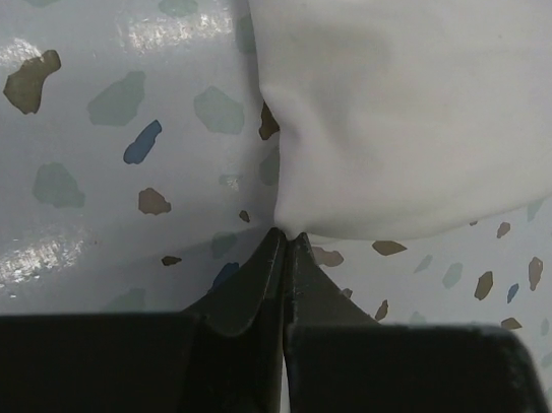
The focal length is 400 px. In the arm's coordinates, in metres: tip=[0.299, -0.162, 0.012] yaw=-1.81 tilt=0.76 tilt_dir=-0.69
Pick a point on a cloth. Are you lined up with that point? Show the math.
Cloth: at (444, 65)
Where the gripper would land if lowered straight down: (284, 234)
Offset right in the image ≈ 0.060 m
Offset up in the image ≈ 0.064 m
Image right, in the arm's axes = (cos(yaw), sin(yaw)) = (cos(-1.81), sin(-1.81)) = (-0.237, -0.972)
Image up, in the arm's axes = (-sin(yaw), cos(yaw)) = (0.972, -0.237)
Move = offset right × image right + offset up × image up = 0.060 × (-0.237, -0.972) + 0.064 × (0.972, -0.237) = (0.048, -0.073) m
Goal = tip + move = (0.299, -0.162) + (0.048, -0.073) = (0.347, -0.235) m
Length of the move = √(0.048² + (-0.073)²) = 0.087 m
Lined up (within 0.02 m)? 0.087 ≥ 0.02, so no
